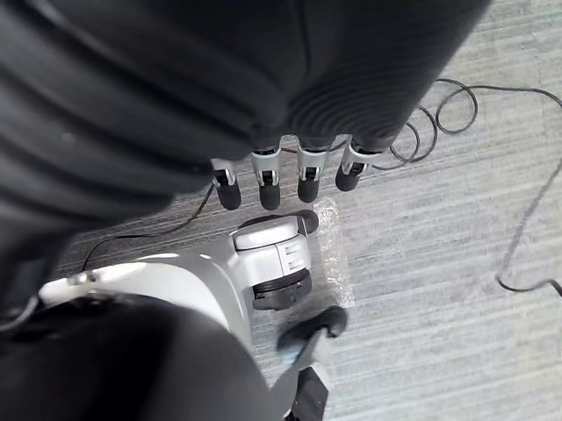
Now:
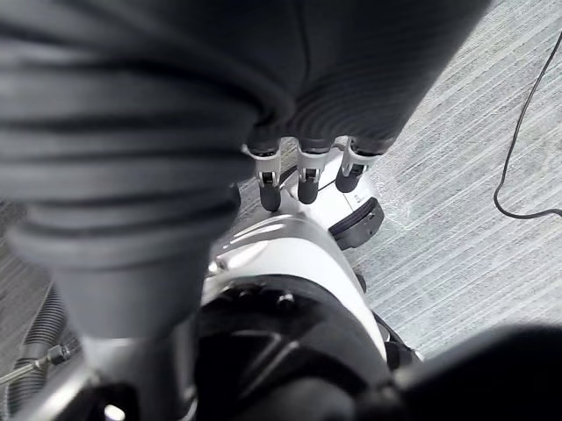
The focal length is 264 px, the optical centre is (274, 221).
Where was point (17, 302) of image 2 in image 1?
out of view
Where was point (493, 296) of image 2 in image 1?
[388, 388]
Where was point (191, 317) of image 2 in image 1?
on the gripper
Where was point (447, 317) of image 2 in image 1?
[344, 392]
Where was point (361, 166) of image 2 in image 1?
on the gripper
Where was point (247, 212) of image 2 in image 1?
[209, 236]
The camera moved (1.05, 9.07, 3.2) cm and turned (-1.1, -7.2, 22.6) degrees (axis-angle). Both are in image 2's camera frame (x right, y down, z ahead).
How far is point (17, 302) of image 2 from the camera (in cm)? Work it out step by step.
Match in image 1: out of view, so can't triangulate
Depth by eye ≈ 70.4 cm
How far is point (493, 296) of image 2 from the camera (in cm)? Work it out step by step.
Match in image 1: (388, 388)
Lens distortion: small
Without the rotation = (388, 388) rotated by (1.1, 7.2, -22.6) degrees = (488, 327)
Disparity in y = 327 − 296 = 31 px
Pixels from centre = 327 − 221 = 106 px
Depth = (focal length × move down − pixels from centre × move ahead) / disparity = (264 × 9.07 − 106 × 3.2) / 31 = (2394.48 − 339.2) / 31 = 2055.28 / 31 = 66.3 cm
